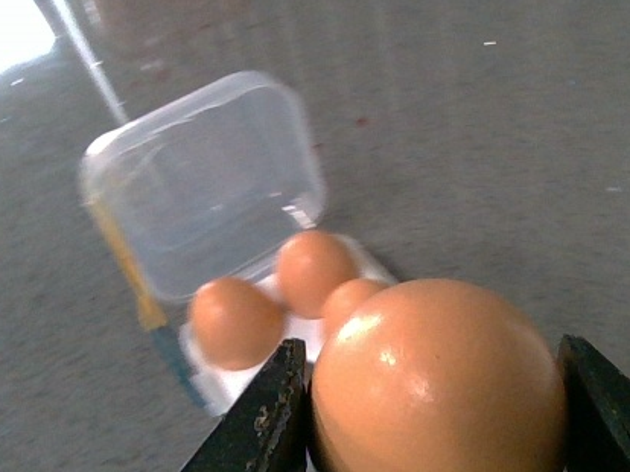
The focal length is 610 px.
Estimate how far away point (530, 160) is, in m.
0.402
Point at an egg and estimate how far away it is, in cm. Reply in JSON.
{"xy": [437, 436], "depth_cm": 7.9}
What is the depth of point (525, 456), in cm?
8.1
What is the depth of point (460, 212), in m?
0.378
